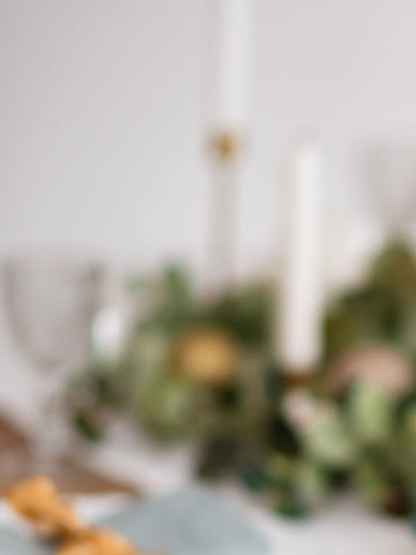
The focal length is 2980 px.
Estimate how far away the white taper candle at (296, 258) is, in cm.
234.3
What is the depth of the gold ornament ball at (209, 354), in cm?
242.1
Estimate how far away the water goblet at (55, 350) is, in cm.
208.5
